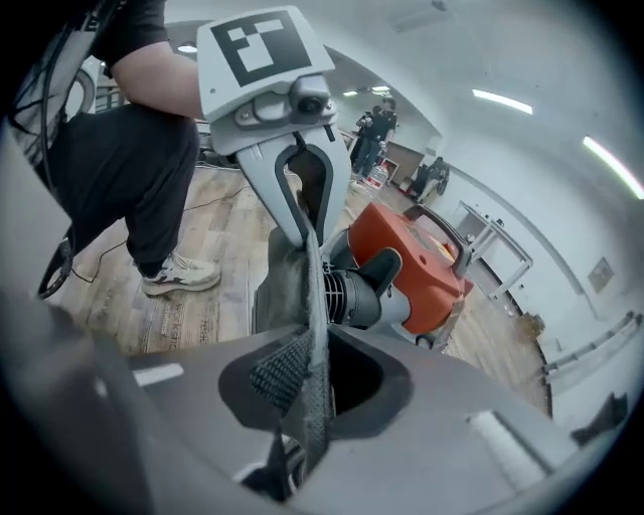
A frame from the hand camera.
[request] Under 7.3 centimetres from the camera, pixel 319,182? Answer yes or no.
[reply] No
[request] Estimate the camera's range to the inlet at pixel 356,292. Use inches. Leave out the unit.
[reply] 5.6
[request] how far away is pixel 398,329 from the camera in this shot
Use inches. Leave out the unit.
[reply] 6.6
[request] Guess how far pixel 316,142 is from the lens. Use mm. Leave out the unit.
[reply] 117
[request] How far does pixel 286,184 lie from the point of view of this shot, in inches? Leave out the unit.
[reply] 4.8
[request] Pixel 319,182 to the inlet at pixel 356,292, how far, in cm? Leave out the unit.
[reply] 11.2
